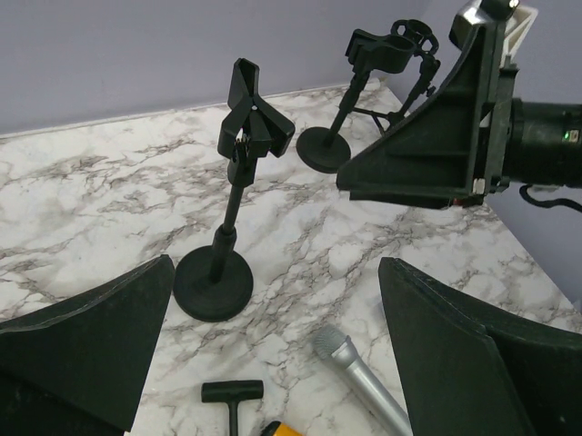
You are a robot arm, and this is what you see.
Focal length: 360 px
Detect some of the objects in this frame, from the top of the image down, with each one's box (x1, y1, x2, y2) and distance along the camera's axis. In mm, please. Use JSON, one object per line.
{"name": "black tripod", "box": [296, 20, 440, 173], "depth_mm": 682}
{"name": "black T-handle tool", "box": [174, 58, 295, 322], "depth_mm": 480}
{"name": "silver microphone", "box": [312, 325, 414, 436], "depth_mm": 451}
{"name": "black T-handle tool", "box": [201, 381, 264, 436], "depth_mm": 412}

